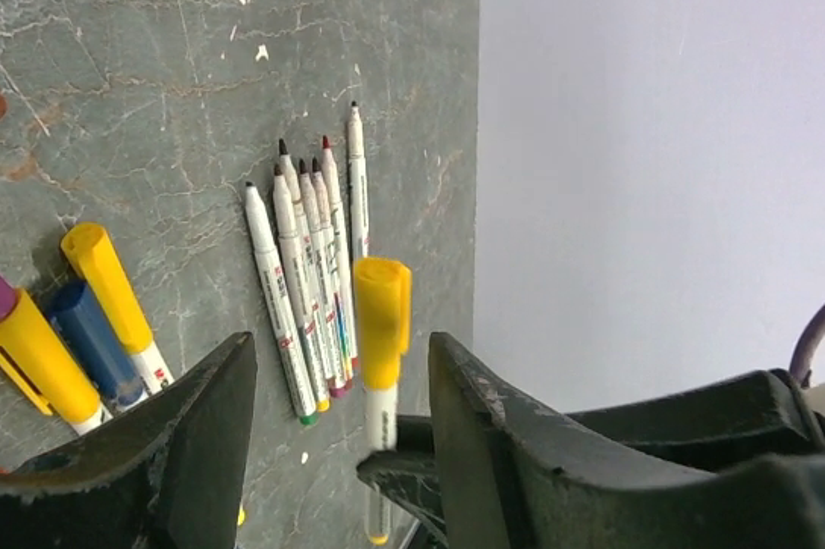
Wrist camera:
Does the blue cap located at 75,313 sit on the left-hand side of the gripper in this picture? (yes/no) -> yes
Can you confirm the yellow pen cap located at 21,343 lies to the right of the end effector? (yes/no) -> no
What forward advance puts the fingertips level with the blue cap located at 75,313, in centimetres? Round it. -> ~1 centimetre
